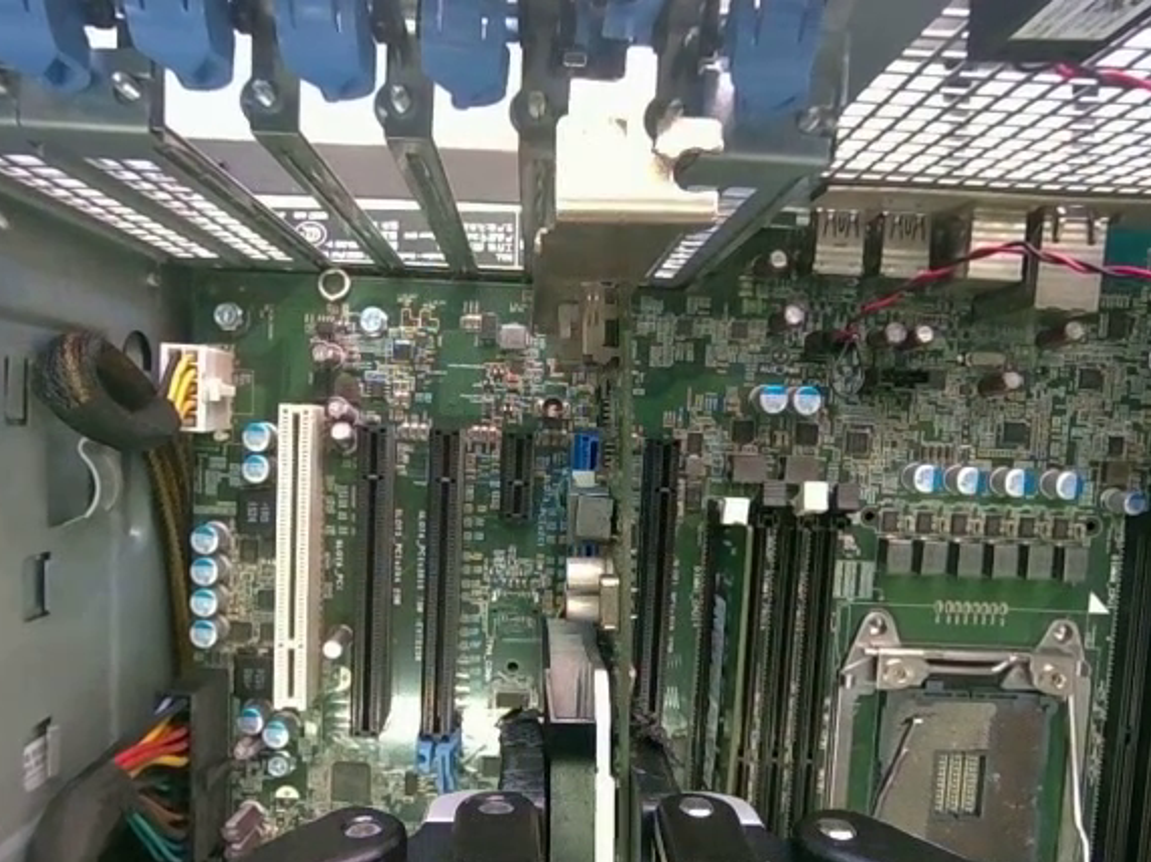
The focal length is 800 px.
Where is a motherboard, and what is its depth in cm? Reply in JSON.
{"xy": [827, 524], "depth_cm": 22.1}
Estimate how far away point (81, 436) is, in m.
0.188
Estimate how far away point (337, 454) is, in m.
0.230
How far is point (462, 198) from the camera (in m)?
0.154
